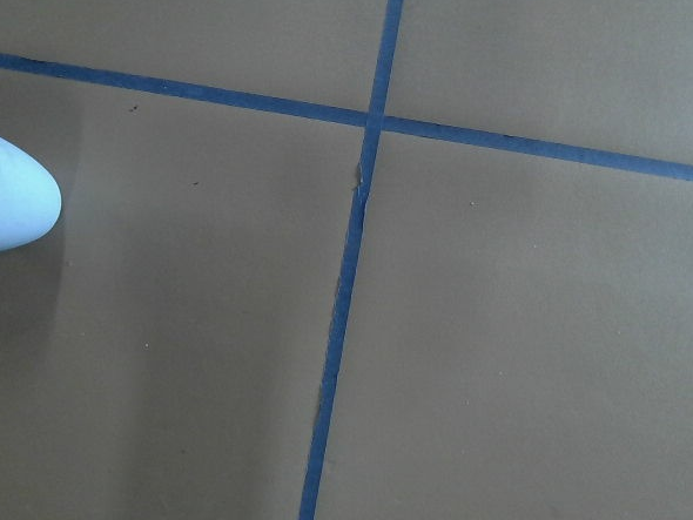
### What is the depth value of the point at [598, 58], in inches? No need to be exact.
I'd say 14 inches.

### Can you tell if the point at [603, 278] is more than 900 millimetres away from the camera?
no

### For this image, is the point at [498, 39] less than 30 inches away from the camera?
yes

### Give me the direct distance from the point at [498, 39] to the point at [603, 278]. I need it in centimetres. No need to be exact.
Roughly 17 centimetres in a straight line.

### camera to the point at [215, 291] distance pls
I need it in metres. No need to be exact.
0.36 metres or so.

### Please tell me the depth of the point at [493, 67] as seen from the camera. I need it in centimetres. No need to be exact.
36 centimetres.

